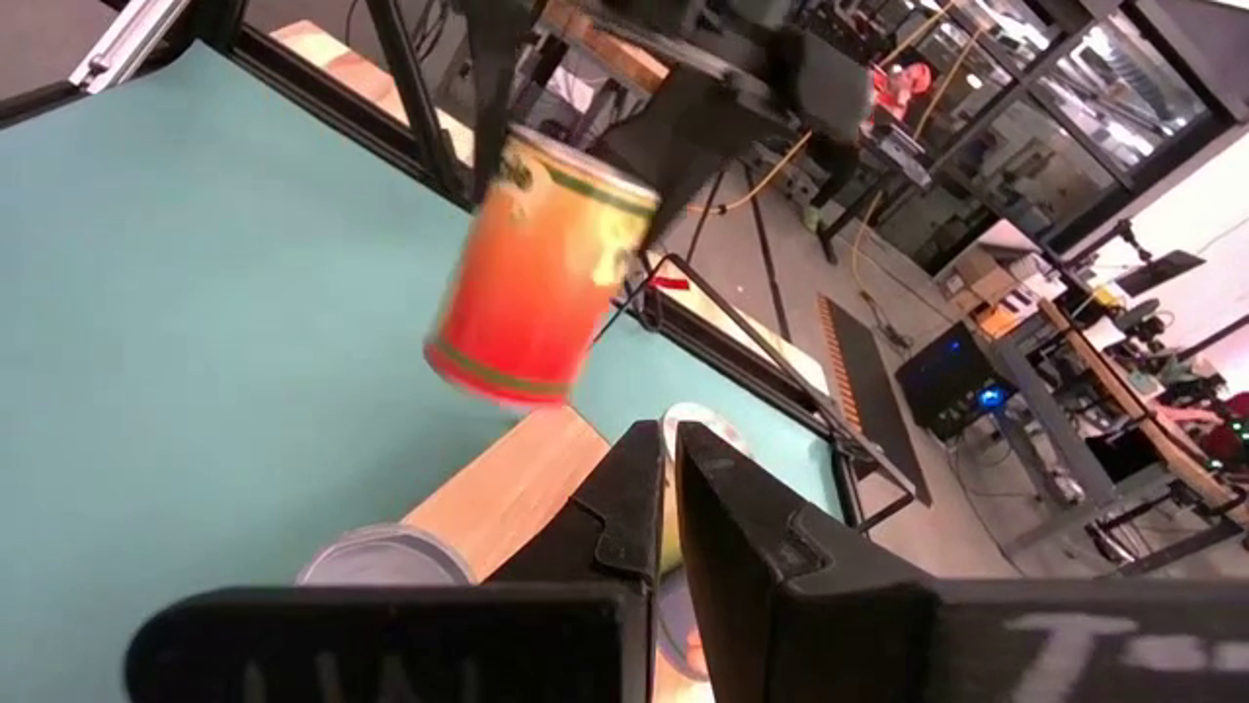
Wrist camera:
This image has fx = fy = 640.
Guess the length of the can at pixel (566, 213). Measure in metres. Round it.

0.10 metres

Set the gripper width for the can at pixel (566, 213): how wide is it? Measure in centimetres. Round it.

6 centimetres

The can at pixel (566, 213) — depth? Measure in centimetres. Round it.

23 centimetres

